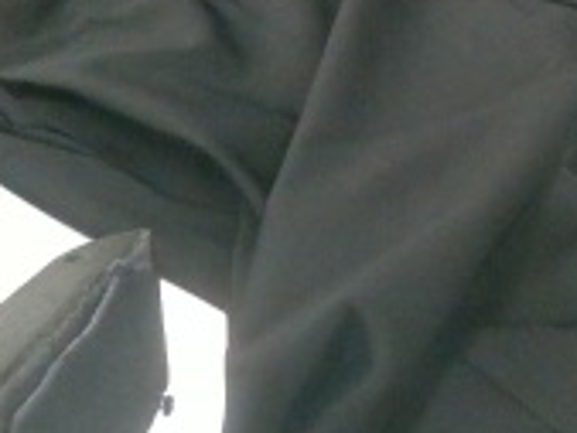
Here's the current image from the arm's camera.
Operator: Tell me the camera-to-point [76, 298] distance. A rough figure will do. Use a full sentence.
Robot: Point [76, 298] lies at roughly 0.08 meters from the camera.
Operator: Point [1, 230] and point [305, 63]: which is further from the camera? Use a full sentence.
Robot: Looking at point [1, 230] and point [305, 63], the one further back is point [305, 63].
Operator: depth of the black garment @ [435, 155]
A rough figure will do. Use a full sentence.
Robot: The estimated depth of the black garment @ [435, 155] from the camera is 0.20 meters.
